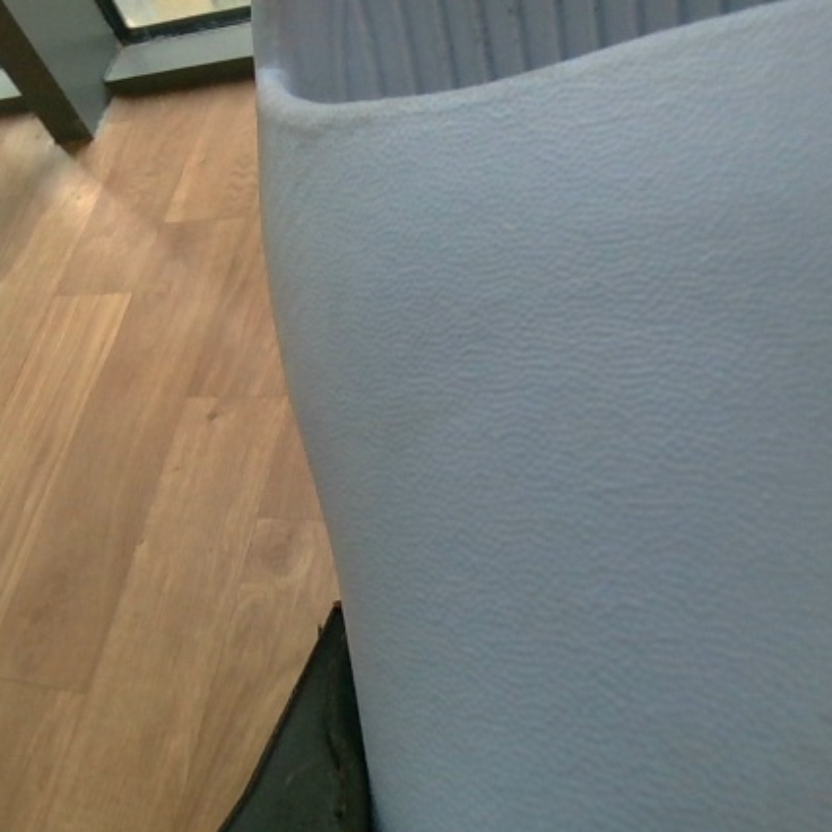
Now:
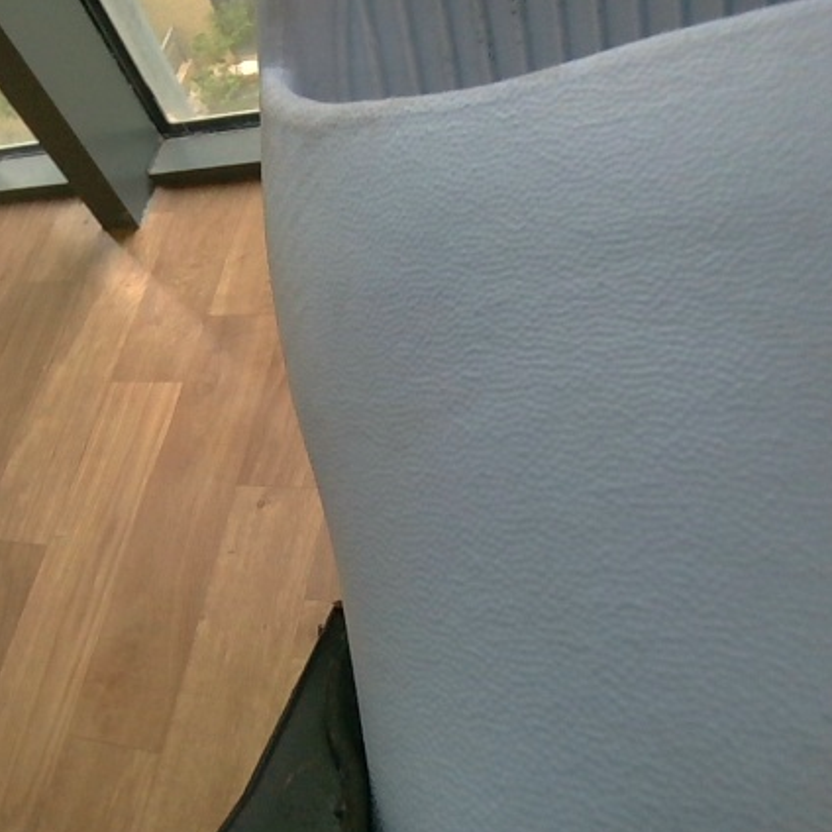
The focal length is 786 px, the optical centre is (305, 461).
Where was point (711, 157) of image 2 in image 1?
moved
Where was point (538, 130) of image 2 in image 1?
moved
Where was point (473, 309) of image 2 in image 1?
moved
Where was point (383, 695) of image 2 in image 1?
on the gripper
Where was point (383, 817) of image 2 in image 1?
on the gripper
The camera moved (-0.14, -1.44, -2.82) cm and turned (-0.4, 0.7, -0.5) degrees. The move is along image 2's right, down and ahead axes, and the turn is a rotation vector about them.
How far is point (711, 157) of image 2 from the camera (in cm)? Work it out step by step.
Same point in image 1: it moved, so can't triangulate
Estimated depth: about 5.8 cm
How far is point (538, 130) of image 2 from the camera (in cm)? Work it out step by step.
Same point in image 1: it moved, so can't triangulate
Estimated depth: about 6.1 cm
